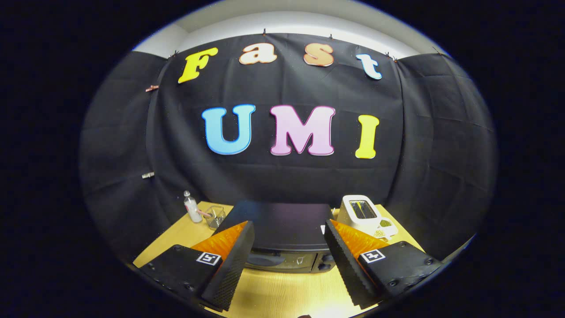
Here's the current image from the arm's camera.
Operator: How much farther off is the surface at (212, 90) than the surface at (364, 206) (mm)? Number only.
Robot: 255
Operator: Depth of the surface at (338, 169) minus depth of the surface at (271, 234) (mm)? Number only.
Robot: 543
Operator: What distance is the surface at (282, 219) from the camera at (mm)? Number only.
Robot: 391
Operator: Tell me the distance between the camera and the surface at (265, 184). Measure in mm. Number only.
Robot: 879
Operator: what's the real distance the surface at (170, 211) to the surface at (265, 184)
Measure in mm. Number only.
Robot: 806
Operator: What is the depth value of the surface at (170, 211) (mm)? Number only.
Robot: 775
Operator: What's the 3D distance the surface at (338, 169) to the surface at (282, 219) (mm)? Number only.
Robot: 602
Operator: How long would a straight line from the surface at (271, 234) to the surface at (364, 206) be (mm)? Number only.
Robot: 372
